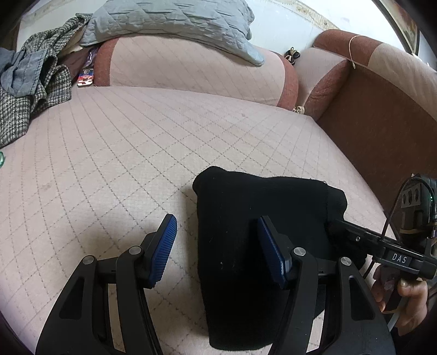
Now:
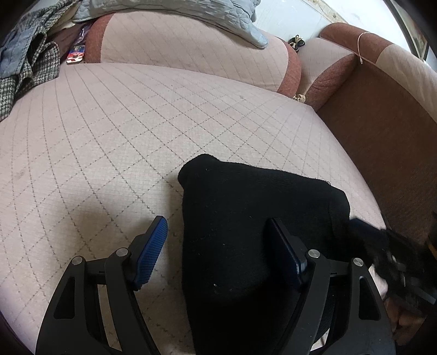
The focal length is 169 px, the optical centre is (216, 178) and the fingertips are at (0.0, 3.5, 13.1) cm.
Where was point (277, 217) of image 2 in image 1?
[267, 216]
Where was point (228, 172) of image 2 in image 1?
[232, 179]
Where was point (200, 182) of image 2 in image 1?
[208, 189]
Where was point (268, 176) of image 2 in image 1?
[267, 180]
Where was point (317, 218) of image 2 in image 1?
[314, 216]
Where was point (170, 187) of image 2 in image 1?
[185, 197]
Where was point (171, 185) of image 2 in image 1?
[186, 195]
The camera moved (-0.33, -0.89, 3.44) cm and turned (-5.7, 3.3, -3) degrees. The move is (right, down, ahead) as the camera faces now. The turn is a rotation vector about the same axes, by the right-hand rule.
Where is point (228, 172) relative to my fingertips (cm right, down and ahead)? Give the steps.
In image 1: (232, 179)
Lens distortion: small
Without the rotation = (232, 179) rotated by (5.7, -3.3, 3) degrees = (223, 163)
Disparity in y = 163 - 172 = -9 px, too small to triangulate
Depth by eye ≈ 12.8 cm
Right of the camera = (x - centre x) × depth / focal length = (228 - 216) × 12.8 / 169 = 0.9 cm
Down from the camera = (y - centre y) × depth / focal length = (172 - 178) × 12.8 / 169 = -0.5 cm
Offset = (right, down, depth) - fingertips = (0.9, -0.5, 12.8) - (0.0, 3.5, 13.1) = (0.9, -4.0, -0.3) cm
Between the fingers? no
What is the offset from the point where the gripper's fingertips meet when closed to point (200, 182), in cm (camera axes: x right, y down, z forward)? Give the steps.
In image 1: (208, 189)
Lens distortion: small
Without the rotation = (208, 189) rotated by (5.7, -3.3, 3) degrees = (198, 171)
Disparity in y = 171 - 182 = -11 px
Pixels from centre = 171 - 178 = -7 px
Depth = (focal length × move down - pixels from centre × move ahead) / disparity = (169 × (-0.89) - (-7) × 3.44) / (-11) = (-150.41 - (-24.08)) / (-11) = -126.33 / (-11) = 11.5 cm
Right of the camera = (x - centre x) × depth / focal length = (200 - 216) × 11.5 / 169 = -1.1 cm
Down from the camera = (y - centre y) × depth / focal length = (182 - 178) × 11.5 / 169 = 0.3 cm
Offset = (right, down, depth) - fingertips = (-1.1, 0.3, 11.5) - (0.0, 3.5, 13.1) = (-1.1, -3.2, -1.6) cm
Between the fingers? no
